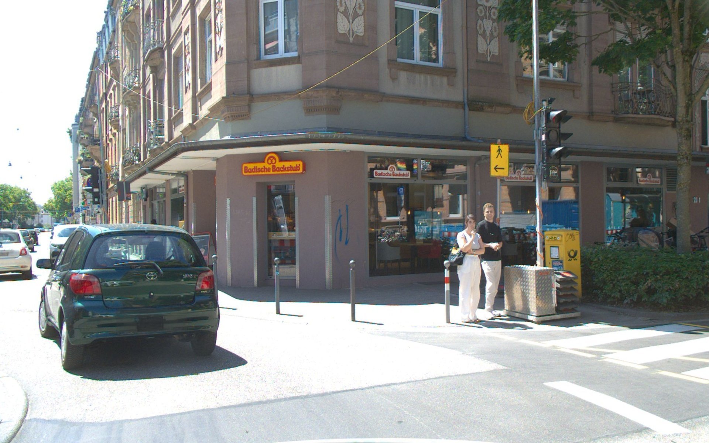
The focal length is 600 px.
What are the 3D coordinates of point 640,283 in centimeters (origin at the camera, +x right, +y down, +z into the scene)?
(495, 110, 1051)

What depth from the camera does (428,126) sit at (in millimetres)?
14881

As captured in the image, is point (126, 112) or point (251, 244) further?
point (126, 112)

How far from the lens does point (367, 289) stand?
1315 cm

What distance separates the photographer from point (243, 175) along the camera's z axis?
46.6ft

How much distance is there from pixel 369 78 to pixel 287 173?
2890mm

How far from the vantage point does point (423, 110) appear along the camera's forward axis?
1484 centimetres

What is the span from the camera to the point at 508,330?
8.64m

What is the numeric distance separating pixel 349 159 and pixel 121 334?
8427 mm

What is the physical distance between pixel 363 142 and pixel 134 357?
7402 mm

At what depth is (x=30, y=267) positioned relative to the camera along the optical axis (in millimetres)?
17812

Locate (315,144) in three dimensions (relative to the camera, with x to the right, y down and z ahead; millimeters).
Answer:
(-940, -1466, 12532)

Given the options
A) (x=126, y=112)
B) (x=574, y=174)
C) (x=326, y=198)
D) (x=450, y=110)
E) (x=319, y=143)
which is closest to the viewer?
(x=319, y=143)

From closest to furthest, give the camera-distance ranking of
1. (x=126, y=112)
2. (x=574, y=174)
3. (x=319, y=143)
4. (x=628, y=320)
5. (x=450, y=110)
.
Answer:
(x=628, y=320)
(x=319, y=143)
(x=450, y=110)
(x=574, y=174)
(x=126, y=112)

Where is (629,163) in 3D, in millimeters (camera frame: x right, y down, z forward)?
(8082, -1560, 17934)

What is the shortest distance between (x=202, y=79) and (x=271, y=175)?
5.32m

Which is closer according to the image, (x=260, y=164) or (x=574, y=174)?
(x=260, y=164)

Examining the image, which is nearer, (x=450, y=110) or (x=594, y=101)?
(x=450, y=110)

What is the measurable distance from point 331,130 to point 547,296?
6280mm

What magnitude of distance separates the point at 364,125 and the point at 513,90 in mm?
4669

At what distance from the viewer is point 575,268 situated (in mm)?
11040

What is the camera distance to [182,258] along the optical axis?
7481 millimetres

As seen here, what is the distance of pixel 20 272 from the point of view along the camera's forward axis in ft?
57.8
